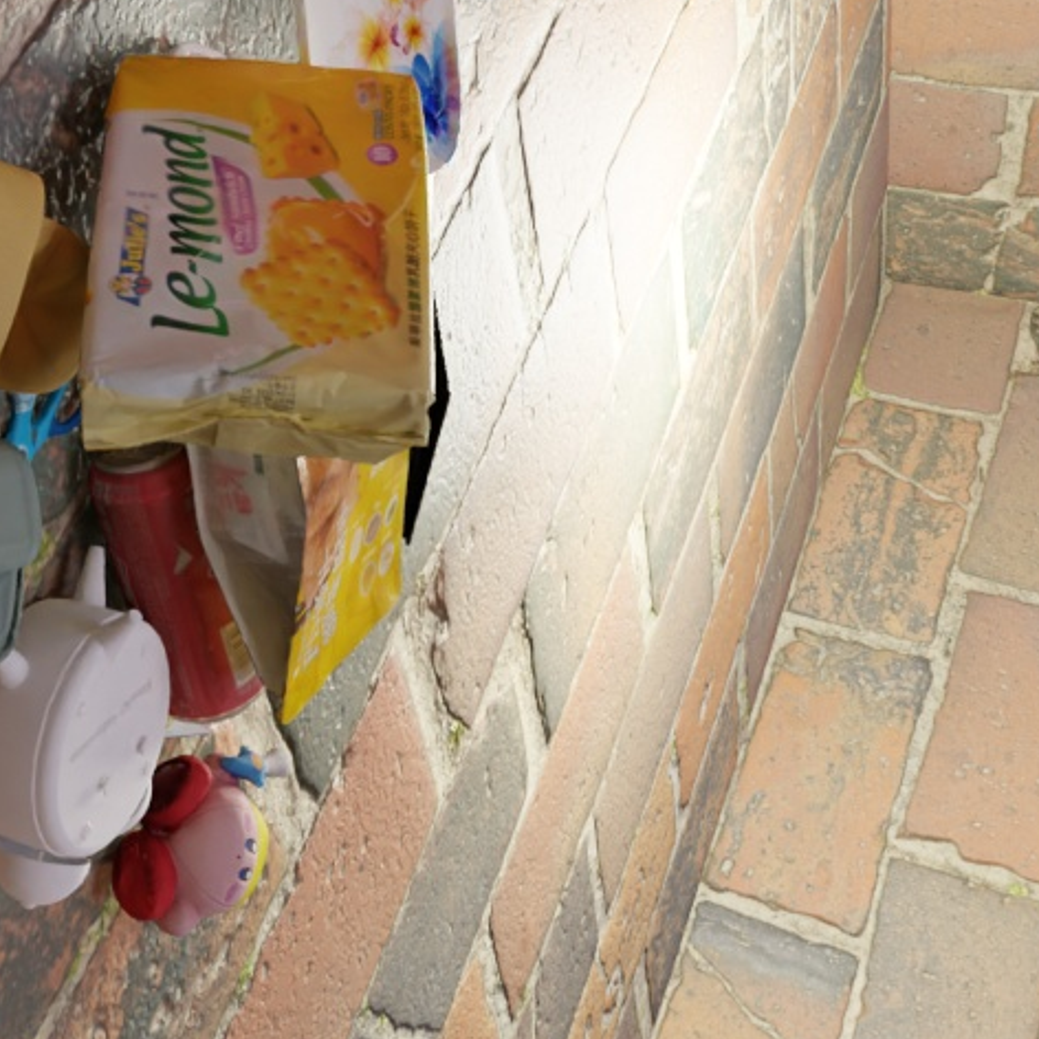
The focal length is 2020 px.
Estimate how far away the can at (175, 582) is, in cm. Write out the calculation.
Opposite edges: (128, 450), (217, 720)
Real span ≈ 15.4 cm
Span in pixels = √((217 - 128)² + (720 - 450)²) = 284 px
Depth = focal length × real span / span in pixels = 2020 × 15.4 / 284 = 109.5 cm
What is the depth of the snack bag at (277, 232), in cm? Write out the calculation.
Opposite edges: (254, 59), (254, 453)
Real span ≈ 18.8 cm
Span in pixels = 453 - 59 = 394 px
Depth = focal length × real span / span in pixels = 2020 × 18.8 / 394 = 96.4 cm
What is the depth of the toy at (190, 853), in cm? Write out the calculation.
Opposite edges: (185, 754), (185, 935)
Real span ≈ 10.9 cm
Span in pixels = 935 - 754 = 181 px
Depth = focal length × real span / span in pixels = 2020 × 10.9 / 181 = 121.6 cm
